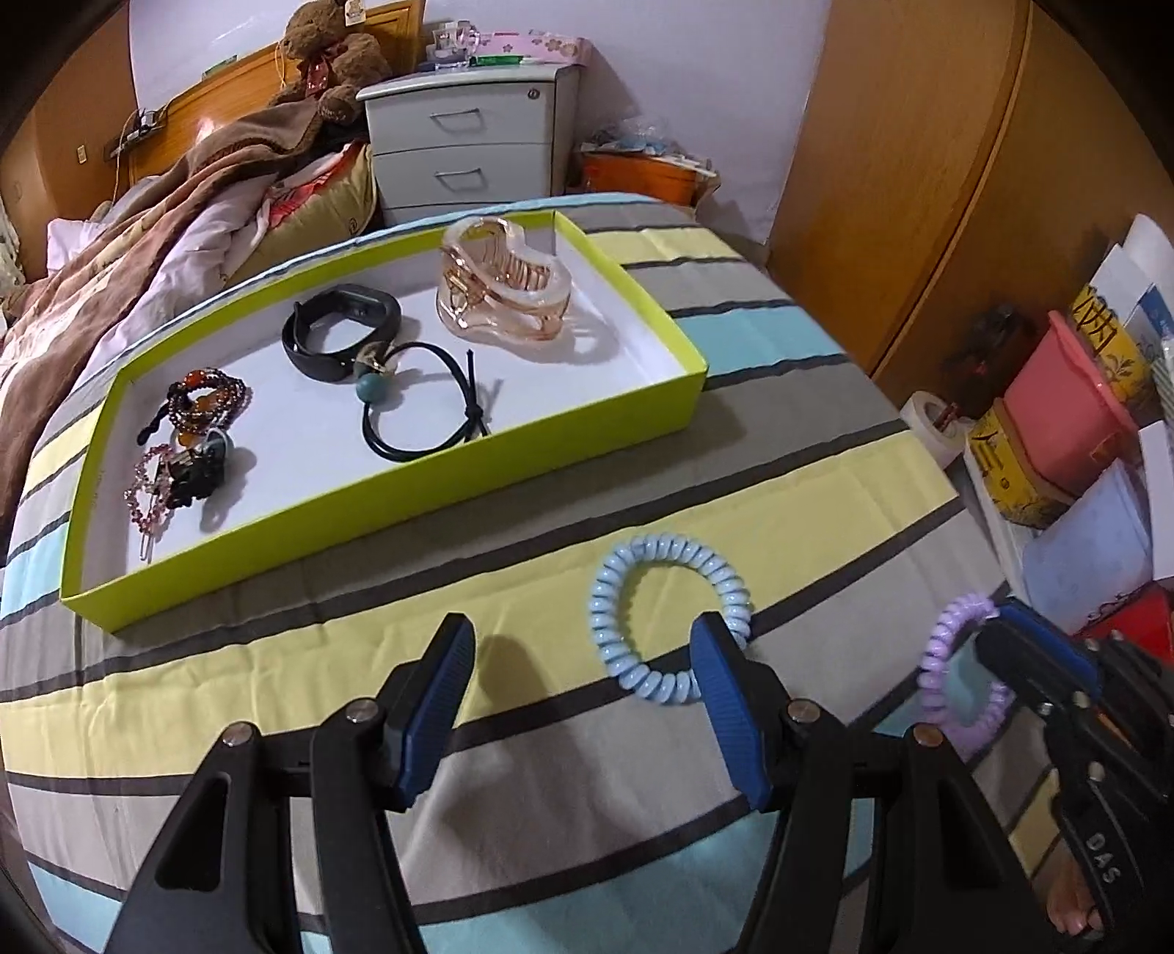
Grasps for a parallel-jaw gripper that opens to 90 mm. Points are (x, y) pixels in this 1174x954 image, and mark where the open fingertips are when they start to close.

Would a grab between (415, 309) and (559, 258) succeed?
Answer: Yes

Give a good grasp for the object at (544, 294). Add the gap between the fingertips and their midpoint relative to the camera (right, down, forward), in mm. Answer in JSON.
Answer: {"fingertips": [[426, 279], [598, 307]], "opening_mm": 89, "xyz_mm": [-34, -101, 193]}

